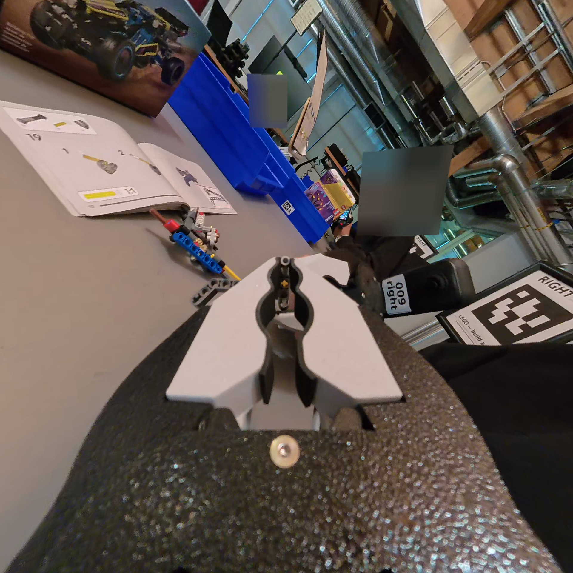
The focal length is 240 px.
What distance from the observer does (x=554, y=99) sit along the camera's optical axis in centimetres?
250.7

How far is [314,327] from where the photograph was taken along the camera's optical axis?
8.7 cm

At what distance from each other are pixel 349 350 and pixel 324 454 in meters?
0.034

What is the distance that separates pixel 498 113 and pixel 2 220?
4243mm

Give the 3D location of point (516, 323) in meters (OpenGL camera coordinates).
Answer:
(0.592, -0.095, -0.620)

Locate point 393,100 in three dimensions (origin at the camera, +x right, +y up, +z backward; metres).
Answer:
(2.151, 3.741, -4.833)

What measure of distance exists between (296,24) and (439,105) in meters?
2.794

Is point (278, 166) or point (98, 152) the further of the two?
point (278, 166)

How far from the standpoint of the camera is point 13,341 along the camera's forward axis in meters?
0.113

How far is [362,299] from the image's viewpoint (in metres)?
0.237

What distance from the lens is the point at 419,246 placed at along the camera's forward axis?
69.59 inches

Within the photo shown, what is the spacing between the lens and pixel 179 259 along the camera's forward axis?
9.31 inches

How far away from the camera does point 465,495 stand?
4.4cm

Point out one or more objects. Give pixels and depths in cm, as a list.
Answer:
- table (62,310): 13.5 cm
- open manual (102,173): 20.4 cm

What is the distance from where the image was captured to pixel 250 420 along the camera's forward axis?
0.628 feet

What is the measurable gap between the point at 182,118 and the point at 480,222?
521.8 centimetres

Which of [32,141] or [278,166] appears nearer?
[32,141]

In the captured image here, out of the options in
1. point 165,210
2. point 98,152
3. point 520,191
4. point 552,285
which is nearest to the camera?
point 98,152
